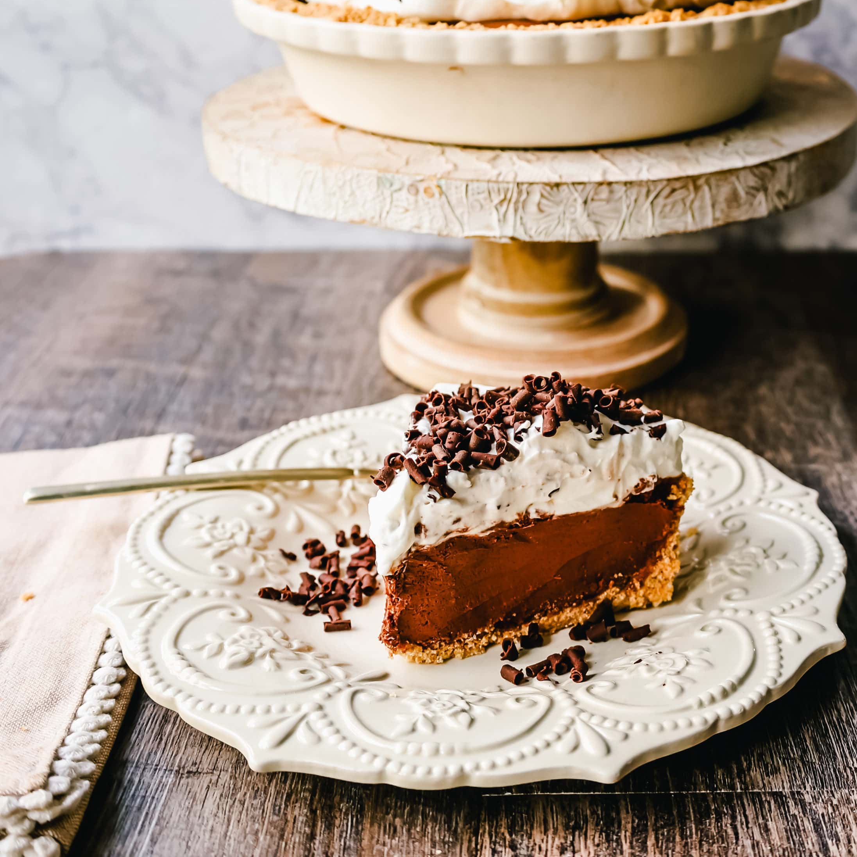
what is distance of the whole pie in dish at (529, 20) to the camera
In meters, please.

about 0.709 m

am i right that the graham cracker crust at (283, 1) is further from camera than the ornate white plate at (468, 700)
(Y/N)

Y

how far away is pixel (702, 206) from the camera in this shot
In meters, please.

about 0.704 m

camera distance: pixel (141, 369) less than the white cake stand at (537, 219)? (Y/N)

N

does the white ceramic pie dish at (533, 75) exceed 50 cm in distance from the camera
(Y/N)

Y

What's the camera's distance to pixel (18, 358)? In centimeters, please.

about 85.3 cm

